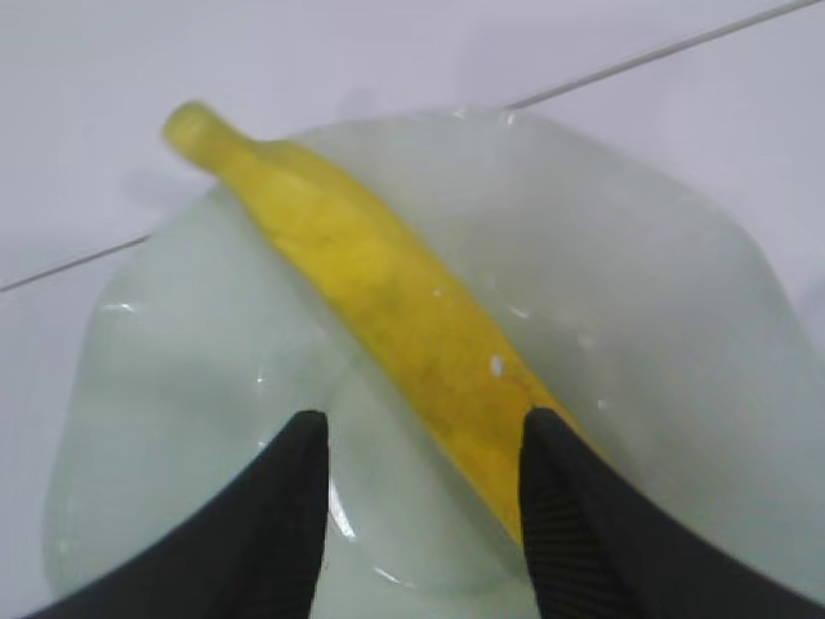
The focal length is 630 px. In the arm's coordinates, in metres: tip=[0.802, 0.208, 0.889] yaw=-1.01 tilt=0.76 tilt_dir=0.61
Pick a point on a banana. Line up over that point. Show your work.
Banana: at (386, 303)
Going straight down, the gripper lands at: (434, 501)
Error right in the image ≈ -0.015 m
Error up in the image ≈ 0.054 m
Image right, in the arm's axes = (cos(yaw), sin(yaw)) = (cos(-1.01), sin(-1.01)) = (0.532, -0.847)
Image up, in the arm's axes = (-sin(yaw), cos(yaw)) = (0.847, 0.532)
Move = error right × image right + error up × image up = -0.015 × (0.532, -0.847) + 0.054 × (0.847, 0.532) = (0.038, 0.041) m
Target = tip + move = (0.802, 0.208) + (0.038, 0.041) = (0.840, 0.249) m
Distance to move = √(0.038² + 0.041²) = 0.056 m
Lined up to begin with (within 0.02 m)? 0.056 ≥ 0.02, so no
